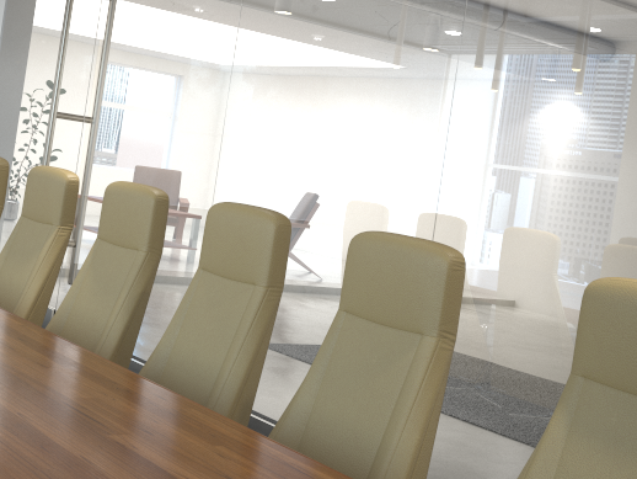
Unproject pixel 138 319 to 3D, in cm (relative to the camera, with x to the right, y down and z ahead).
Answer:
(-70, 31, 424)

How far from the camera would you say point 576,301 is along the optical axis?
4868 millimetres

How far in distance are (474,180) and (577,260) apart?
72 centimetres

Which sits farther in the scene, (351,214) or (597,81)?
(351,214)

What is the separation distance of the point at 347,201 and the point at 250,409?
260 cm

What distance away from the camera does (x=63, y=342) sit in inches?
137

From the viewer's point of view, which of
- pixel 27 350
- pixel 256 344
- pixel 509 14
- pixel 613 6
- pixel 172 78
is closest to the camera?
pixel 27 350

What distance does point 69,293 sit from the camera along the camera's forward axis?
454 cm

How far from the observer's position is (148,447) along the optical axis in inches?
95.4

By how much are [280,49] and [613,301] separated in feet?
14.0

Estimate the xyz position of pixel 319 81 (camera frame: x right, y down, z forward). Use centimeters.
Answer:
(0, -92, 634)

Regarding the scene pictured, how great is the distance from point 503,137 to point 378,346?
2308 mm

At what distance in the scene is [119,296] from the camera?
14.0 ft

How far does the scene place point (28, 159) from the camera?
9329 mm

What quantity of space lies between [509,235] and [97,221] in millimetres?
4028

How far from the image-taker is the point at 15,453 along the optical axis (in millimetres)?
2212

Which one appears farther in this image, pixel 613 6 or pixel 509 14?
pixel 509 14

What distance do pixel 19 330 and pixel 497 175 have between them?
256 cm

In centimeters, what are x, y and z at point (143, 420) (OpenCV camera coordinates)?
(-42, 44, 265)

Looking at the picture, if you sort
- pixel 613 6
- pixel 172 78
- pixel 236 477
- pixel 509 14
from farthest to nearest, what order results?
1. pixel 172 78
2. pixel 509 14
3. pixel 613 6
4. pixel 236 477

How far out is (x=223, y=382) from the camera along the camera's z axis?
3596 mm

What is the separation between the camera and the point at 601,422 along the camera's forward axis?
2.67m

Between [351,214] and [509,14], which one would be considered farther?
[351,214]
